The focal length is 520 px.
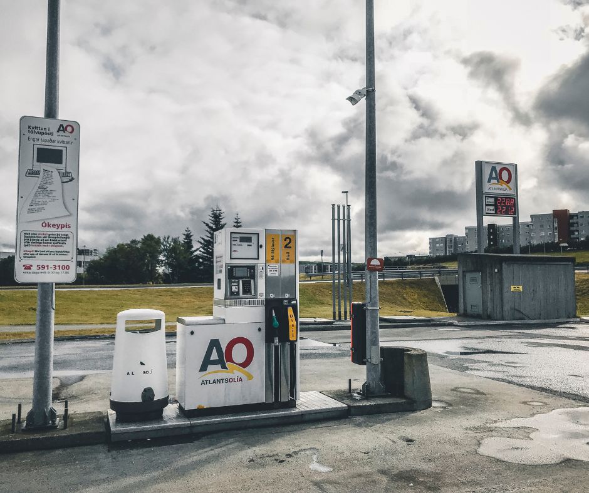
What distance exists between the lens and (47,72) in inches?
256

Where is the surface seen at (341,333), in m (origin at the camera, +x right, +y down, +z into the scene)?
(1.76, 3.23, 19.41)

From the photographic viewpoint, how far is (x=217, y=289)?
24.3 feet

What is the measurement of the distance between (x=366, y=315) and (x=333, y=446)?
2.48 metres

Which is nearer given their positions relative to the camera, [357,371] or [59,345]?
[357,371]

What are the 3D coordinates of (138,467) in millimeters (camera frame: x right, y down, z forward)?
(-1581, 2234, 5270)

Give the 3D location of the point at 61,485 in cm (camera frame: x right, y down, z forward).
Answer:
(-216, 221, 481)

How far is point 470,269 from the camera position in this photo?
26.7 meters

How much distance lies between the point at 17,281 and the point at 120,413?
2006 mm

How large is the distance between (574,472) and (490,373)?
587 cm

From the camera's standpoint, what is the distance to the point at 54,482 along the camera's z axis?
193 inches

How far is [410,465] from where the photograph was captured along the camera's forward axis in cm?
532

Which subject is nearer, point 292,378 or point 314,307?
point 292,378

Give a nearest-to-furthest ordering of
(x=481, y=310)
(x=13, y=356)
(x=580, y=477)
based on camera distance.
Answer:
1. (x=580, y=477)
2. (x=13, y=356)
3. (x=481, y=310)

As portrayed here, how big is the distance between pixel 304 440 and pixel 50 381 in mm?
3167

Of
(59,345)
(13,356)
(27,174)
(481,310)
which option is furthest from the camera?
(481,310)

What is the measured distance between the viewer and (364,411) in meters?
7.26

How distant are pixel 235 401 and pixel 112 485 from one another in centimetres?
231

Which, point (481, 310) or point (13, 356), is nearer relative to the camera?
point (13, 356)

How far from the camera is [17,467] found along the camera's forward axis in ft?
17.3

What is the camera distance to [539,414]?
7.40 m

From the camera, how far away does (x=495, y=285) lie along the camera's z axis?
25438 mm

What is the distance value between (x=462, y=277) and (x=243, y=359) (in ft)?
73.8
